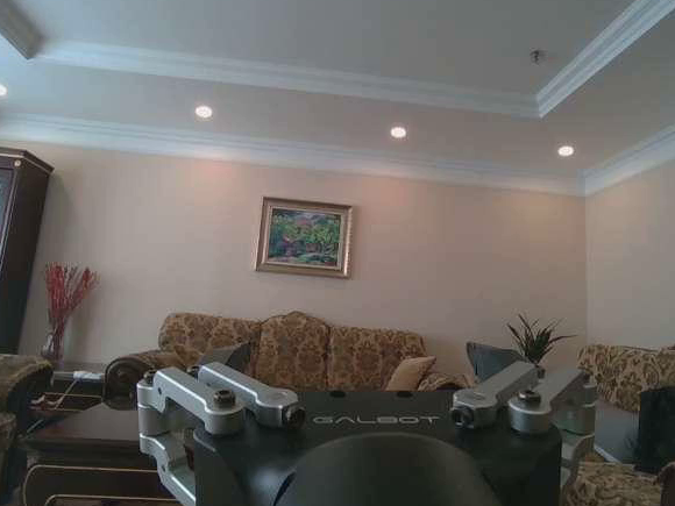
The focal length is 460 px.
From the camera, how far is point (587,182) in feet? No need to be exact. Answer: 14
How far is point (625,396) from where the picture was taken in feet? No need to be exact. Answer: 8
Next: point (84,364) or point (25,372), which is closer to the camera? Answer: point (25,372)
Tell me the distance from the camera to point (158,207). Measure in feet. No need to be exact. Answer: 13
